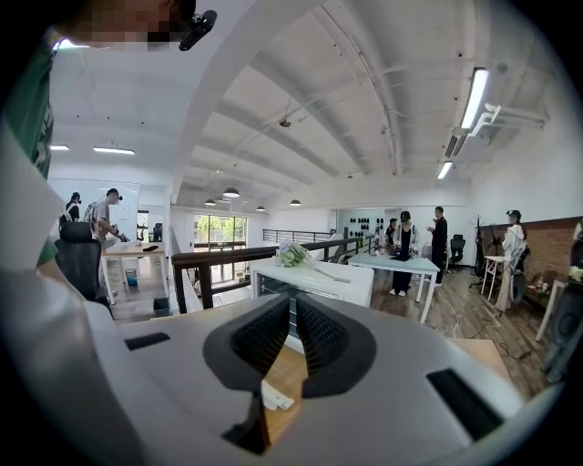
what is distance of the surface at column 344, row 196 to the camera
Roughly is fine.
That's 607 centimetres.
